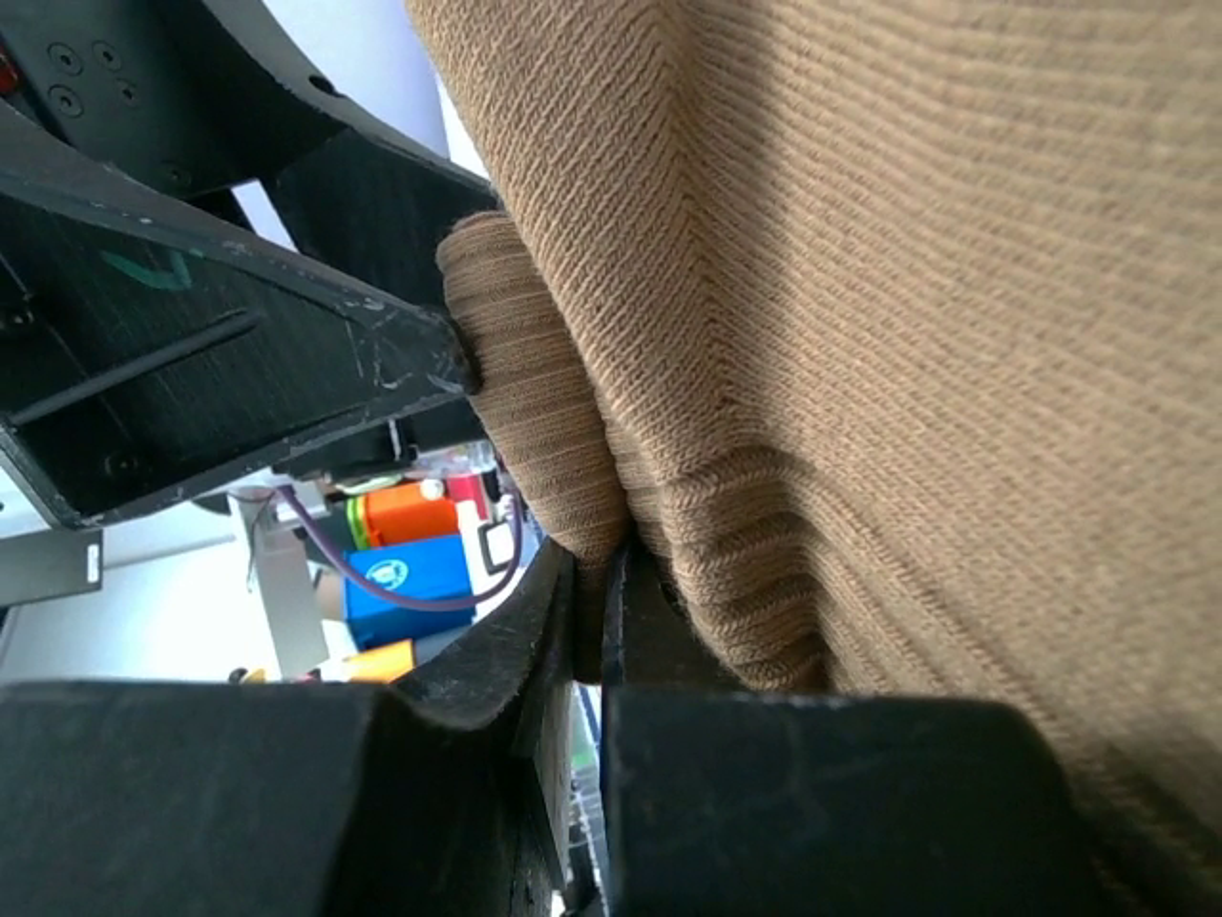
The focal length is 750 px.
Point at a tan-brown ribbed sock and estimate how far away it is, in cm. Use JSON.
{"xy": [537, 409], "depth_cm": 12.5}
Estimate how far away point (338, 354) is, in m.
0.124
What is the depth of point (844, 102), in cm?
6.4
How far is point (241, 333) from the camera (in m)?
0.126
